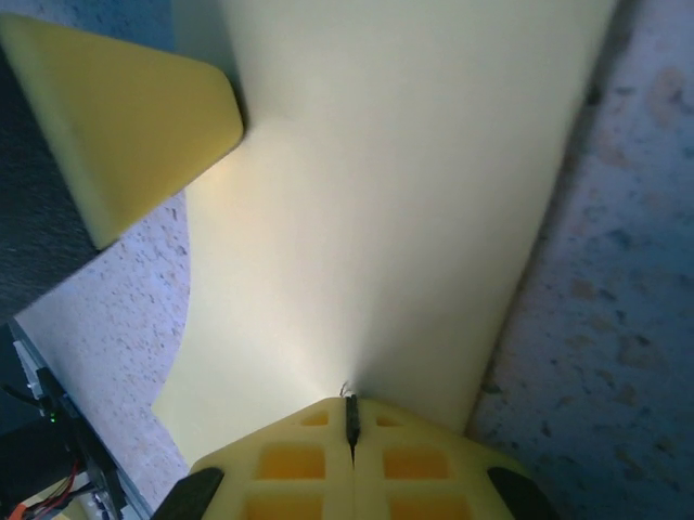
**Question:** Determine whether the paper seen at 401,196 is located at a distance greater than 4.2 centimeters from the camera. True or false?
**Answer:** True.

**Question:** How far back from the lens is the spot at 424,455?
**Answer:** Around 7.0 centimeters.

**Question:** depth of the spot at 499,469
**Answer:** 6.2 centimeters from the camera.

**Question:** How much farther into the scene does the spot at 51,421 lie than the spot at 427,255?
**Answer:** The spot at 51,421 is 32.4 centimeters farther back.

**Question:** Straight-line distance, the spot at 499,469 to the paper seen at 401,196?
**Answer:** Roughly 4.4 centimeters.

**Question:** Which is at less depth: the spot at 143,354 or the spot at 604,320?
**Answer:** It's the spot at 604,320.

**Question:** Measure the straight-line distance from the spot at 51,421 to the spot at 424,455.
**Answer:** Estimated: 45.0 centimeters.

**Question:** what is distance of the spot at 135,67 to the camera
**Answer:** It's about 6.9 centimeters away.

